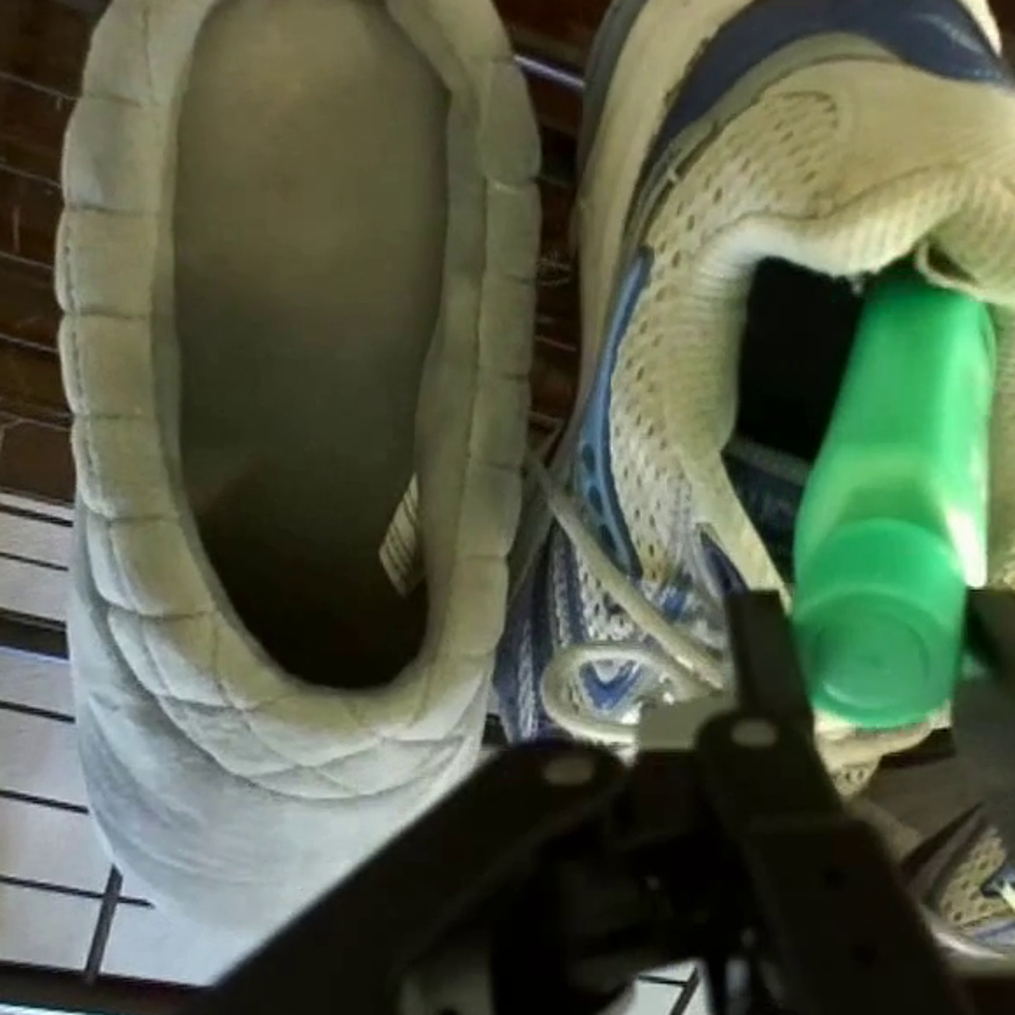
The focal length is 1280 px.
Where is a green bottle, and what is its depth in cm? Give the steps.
Location: (903, 427)
Edges: (802, 500), (988, 508)
Apparent span = sqrt((988 - 802)^2 + (508 - 500)^2) = 186 px
True span ≈ 2.6 cm
Distance = focal length * true span / apparent span = 1280 * 2.6 / 186 = 17.9 cm
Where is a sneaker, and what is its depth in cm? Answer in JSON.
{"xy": [865, 144], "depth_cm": 19.3}
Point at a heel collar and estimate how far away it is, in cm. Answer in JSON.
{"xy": [1008, 244], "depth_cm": 19.7}
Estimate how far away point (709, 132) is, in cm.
20.7
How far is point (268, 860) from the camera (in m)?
0.288
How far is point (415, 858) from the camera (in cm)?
10.7
